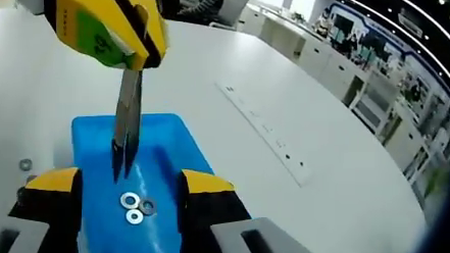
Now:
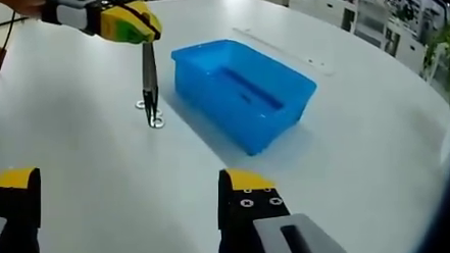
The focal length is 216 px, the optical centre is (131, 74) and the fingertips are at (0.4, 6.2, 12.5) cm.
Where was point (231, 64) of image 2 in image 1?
[168, 146]
